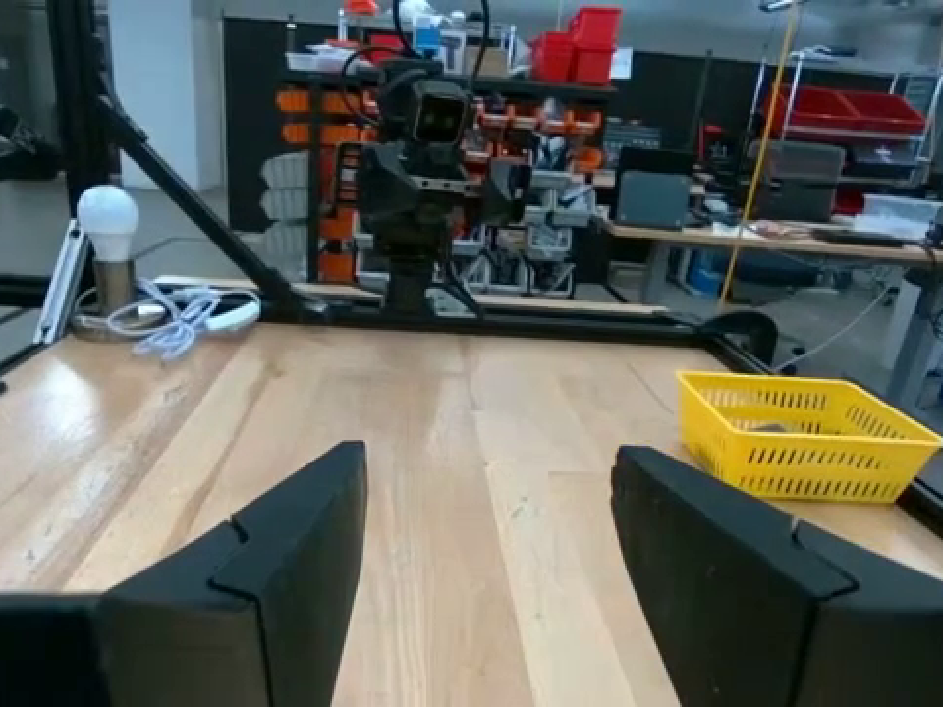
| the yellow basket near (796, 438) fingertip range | 395 mm. |
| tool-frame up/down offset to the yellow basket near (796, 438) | Down by 144 mm. |
